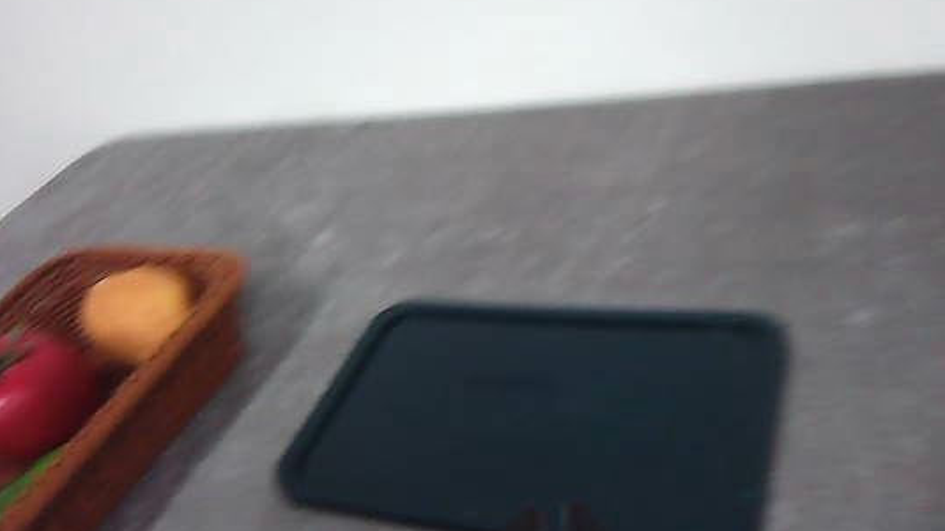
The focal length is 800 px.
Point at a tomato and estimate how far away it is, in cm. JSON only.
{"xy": [32, 384], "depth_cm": 46.7}
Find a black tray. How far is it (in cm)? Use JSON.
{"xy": [466, 413], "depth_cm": 45.7}
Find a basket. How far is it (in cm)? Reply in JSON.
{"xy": [45, 526], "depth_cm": 42.4}
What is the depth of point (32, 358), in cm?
47.6
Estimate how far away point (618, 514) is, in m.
0.382
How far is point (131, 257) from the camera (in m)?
0.570
